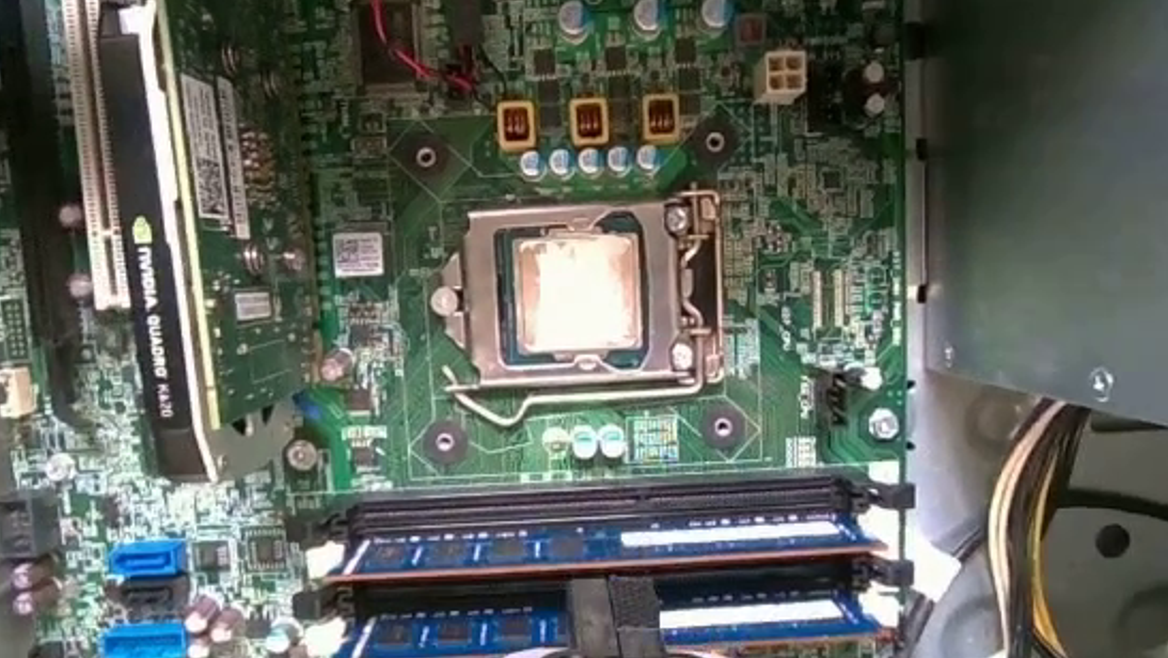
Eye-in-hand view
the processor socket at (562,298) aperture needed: 51 millimetres
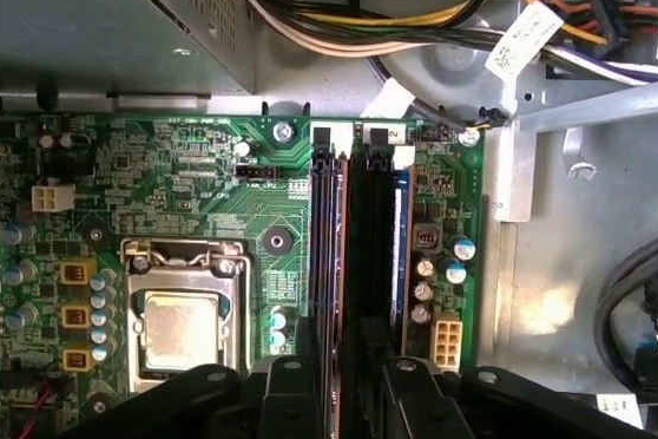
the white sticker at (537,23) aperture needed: 12 millimetres
